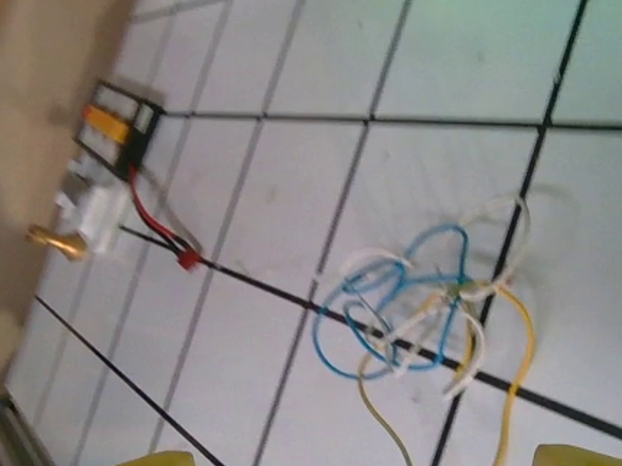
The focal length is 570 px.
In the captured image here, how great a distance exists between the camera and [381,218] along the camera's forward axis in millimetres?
271

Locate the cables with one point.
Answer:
(452, 287)

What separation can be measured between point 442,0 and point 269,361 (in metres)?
0.202

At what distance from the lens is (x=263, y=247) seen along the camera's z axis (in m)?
0.334

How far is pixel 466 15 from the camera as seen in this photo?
0.266 meters

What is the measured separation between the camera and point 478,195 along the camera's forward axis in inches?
9.19

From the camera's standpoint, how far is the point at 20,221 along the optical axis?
2.141 feet

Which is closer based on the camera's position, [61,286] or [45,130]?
[61,286]

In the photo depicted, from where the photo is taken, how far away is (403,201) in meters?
0.264

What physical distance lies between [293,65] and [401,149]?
12.3 cm

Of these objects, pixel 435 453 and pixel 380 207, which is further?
pixel 380 207

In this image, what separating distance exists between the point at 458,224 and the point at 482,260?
2.1cm

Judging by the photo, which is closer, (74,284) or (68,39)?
(74,284)

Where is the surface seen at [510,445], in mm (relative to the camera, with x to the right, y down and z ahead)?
(70, 75, 192)

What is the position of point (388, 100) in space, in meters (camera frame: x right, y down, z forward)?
(0.040, -0.067, 0.290)

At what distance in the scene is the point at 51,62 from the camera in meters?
0.648

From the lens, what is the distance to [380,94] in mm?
296

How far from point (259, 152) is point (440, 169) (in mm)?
146
